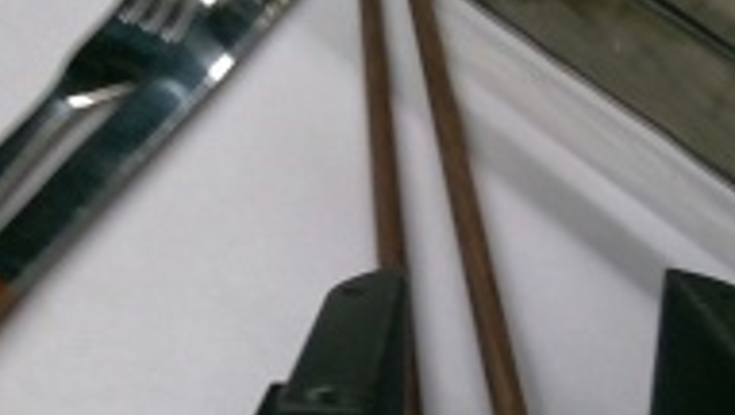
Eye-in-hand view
the spot at 128,201 observed depth	0.178 m
sensor-to-spot at 683,24 distance	0.142 m
the spot at 28,201/the spot at 517,313 closer to camera	the spot at 517,313
the spot at 683,24–the spot at 348,259 distance	0.074 m
